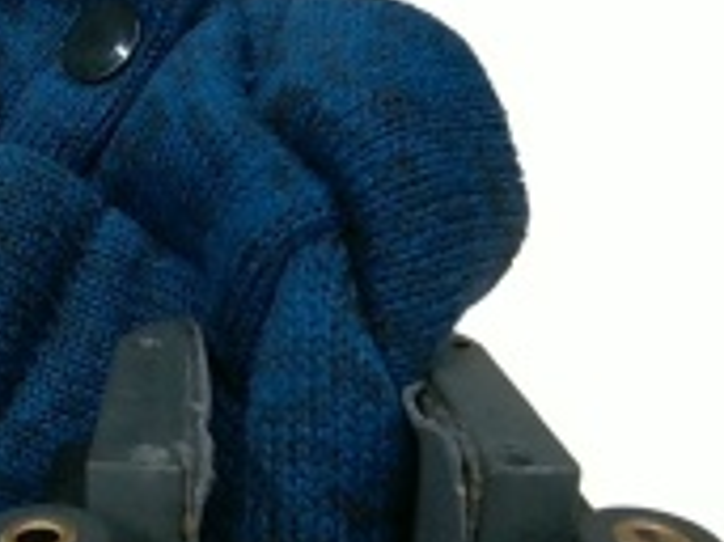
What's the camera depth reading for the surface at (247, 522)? 8.5 centimeters
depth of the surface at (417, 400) 9.0 centimeters
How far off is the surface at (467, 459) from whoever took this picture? 7.7 centimeters
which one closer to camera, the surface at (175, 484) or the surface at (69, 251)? the surface at (175, 484)
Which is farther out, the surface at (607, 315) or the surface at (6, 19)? the surface at (607, 315)
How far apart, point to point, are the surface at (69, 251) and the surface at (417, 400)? 4.8 centimeters
